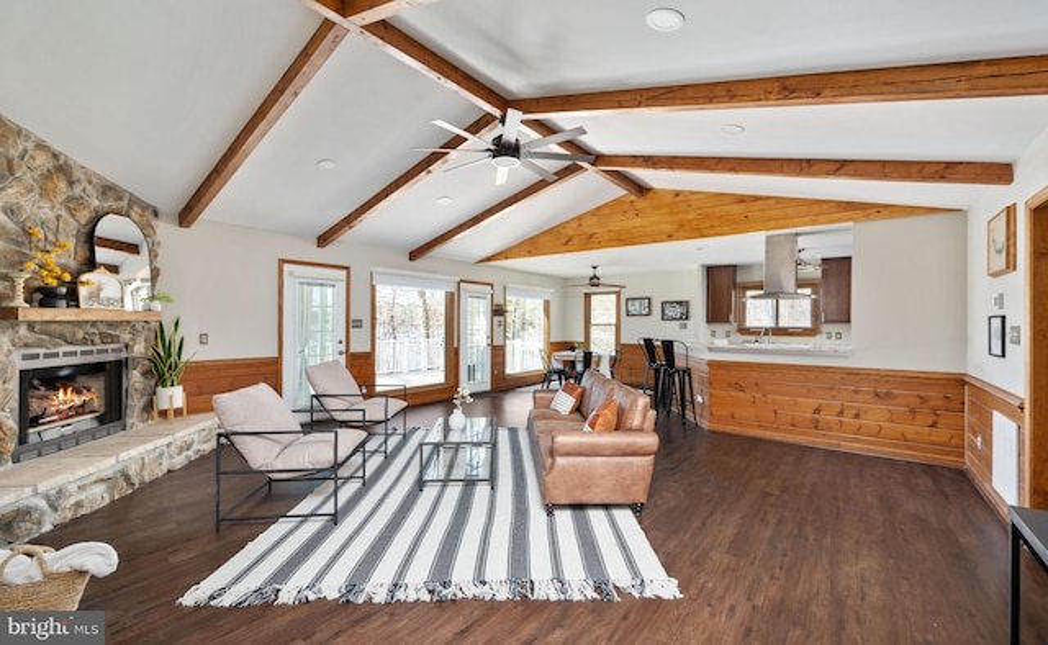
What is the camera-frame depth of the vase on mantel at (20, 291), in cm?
310.4
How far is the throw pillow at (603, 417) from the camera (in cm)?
341.2
